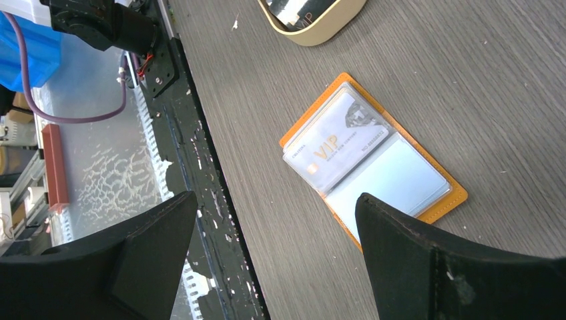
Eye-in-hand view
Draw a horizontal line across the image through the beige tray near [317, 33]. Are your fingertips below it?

yes

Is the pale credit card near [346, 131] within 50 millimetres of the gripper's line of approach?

no

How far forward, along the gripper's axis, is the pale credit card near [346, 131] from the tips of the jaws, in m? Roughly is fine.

0.11 metres

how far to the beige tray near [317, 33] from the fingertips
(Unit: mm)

209 millimetres

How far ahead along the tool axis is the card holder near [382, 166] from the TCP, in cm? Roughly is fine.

8 centimetres

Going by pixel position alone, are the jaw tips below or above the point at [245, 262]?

above

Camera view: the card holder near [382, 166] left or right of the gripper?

right

